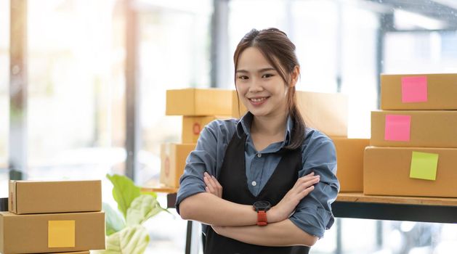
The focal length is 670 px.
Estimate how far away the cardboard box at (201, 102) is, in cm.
329.9
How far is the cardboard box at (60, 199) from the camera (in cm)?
266.0
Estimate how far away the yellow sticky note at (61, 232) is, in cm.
266.4
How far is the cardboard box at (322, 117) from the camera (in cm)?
303.7
